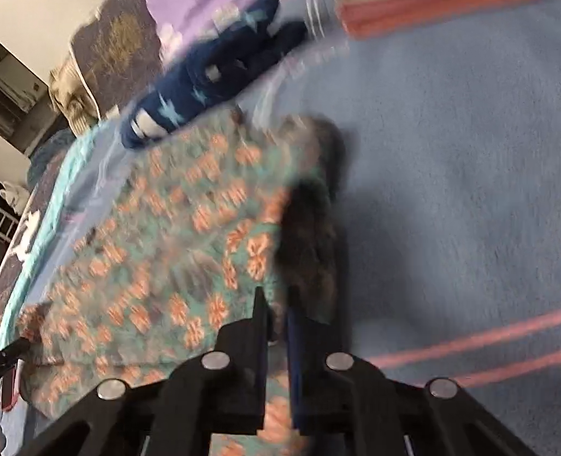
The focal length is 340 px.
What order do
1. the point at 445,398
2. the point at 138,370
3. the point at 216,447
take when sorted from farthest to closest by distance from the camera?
1. the point at 138,370
2. the point at 216,447
3. the point at 445,398

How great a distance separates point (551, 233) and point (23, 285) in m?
0.93

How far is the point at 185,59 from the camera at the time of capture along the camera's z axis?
1.253 ft

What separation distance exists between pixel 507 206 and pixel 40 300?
2.526ft

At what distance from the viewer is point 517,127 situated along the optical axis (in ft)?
0.41

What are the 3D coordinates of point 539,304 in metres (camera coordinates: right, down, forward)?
(0.091, 0.029, 0.089)

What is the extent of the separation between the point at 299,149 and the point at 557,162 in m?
0.14

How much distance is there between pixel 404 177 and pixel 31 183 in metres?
1.57

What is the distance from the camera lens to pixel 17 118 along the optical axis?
2899 millimetres

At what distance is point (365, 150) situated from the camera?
186 mm

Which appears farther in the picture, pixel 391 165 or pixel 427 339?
pixel 391 165

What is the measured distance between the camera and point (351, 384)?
72mm

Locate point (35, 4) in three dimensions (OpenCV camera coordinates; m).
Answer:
(-1.255, -1.118, 1.067)

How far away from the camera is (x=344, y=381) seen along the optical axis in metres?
0.07

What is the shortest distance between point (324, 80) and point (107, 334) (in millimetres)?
275

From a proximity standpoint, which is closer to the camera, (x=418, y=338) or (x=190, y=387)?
(x=190, y=387)

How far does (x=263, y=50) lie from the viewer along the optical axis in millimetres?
394

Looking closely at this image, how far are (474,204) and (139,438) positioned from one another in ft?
0.47

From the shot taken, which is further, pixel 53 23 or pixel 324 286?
pixel 53 23

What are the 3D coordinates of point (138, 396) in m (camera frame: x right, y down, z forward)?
(-0.035, 0.043, 0.071)

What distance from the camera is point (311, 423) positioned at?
0.224ft

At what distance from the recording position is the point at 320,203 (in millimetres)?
171

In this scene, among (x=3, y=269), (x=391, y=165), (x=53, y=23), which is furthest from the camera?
(x=53, y=23)
